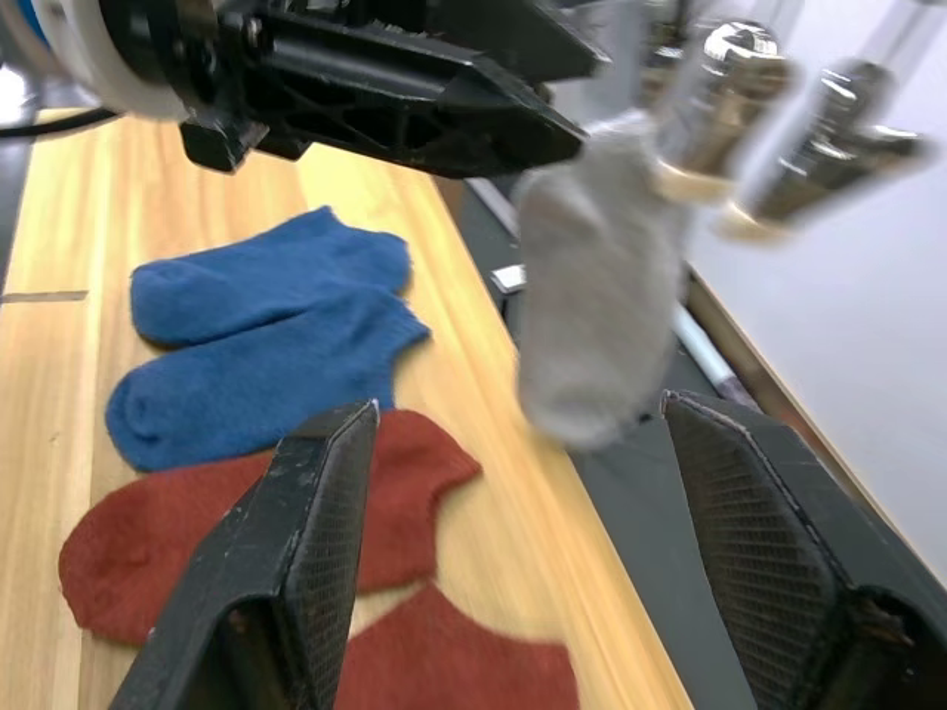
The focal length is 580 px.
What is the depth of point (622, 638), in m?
0.275
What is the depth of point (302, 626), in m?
0.062
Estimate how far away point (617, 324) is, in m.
0.243
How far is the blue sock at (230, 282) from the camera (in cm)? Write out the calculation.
Physical size ≈ 17.8 cm
Opposite edges: (131, 309), (398, 239)
Size in pixels = √((398 - 131)² + (309 - 239)²) = 276 px
Depth = focal length · physical size / size in pixels = 580 · 17.8 / 276 = 37.4 cm
